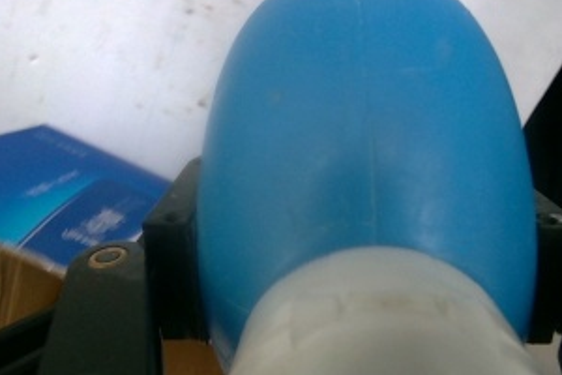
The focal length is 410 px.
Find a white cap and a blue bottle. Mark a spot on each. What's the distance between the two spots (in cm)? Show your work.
White cap: at (377, 321), depth ~ 5.1 cm
Blue bottle: at (364, 154), depth ~ 6.9 cm
Offset in the image plane ~ 2.1 cm
Depth offset = 6.9 - 5.1 = 1.8 cm
Total distance = sqrt(offset in the image plane**2 + depth offset**2) = sqrt(2.1**2 + 1.8**2) = 2.8 cm
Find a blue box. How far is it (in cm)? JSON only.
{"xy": [38, 194], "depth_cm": 27.5}
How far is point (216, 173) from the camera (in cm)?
7.7
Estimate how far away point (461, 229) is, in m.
0.067
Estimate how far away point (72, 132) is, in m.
0.373
